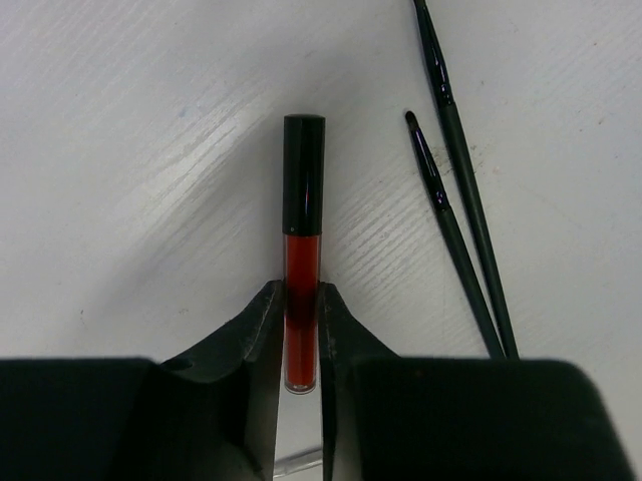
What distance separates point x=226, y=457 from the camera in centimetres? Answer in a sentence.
It's roughly 6.4 cm from the lens.

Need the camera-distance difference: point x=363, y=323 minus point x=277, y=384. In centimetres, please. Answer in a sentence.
My estimate is 3.3 cm.

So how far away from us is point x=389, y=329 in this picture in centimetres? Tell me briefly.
Around 15.7 cm.

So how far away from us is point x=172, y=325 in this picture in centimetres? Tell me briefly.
Looks like 15.2 cm.

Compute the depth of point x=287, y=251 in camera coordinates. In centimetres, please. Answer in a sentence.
The depth is 13.4 cm.

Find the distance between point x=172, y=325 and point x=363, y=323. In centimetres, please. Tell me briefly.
Around 7.5 cm.

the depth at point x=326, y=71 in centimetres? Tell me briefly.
Roughly 12.4 cm from the viewpoint.

